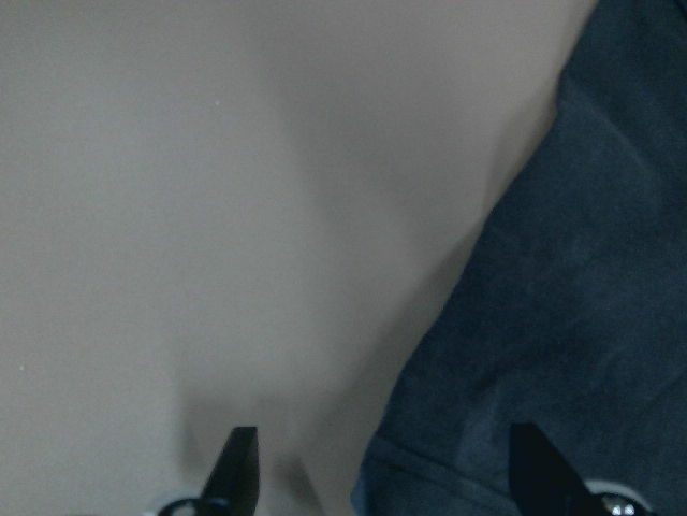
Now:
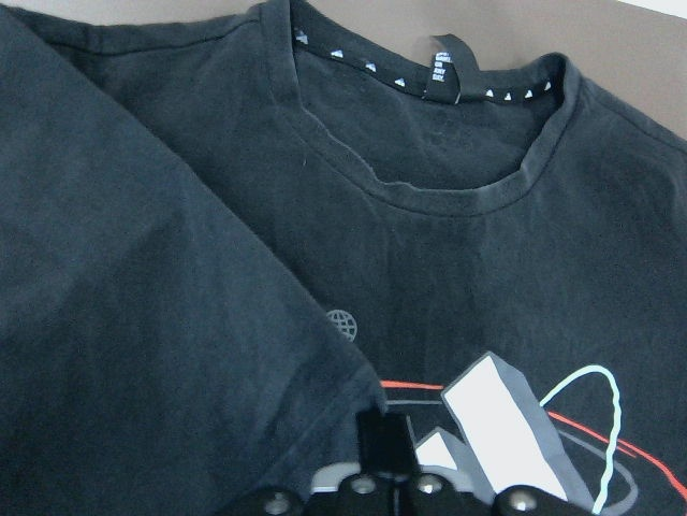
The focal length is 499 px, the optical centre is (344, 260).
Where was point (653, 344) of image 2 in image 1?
out of view
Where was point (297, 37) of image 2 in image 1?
out of view
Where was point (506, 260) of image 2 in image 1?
out of view
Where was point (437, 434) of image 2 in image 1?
out of view
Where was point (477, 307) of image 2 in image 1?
out of view
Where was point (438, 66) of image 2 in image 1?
out of view
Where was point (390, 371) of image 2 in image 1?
out of view
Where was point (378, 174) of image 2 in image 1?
out of view
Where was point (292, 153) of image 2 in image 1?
out of view
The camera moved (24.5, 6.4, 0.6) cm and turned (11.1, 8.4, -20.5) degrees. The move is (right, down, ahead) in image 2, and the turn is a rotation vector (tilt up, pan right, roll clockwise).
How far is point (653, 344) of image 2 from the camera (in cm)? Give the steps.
In image 1: out of view, so can't triangulate
Estimated depth ≈ 30.5 cm
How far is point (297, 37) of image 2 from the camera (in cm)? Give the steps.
In image 1: out of view, so can't triangulate
Estimated depth ≈ 29.0 cm
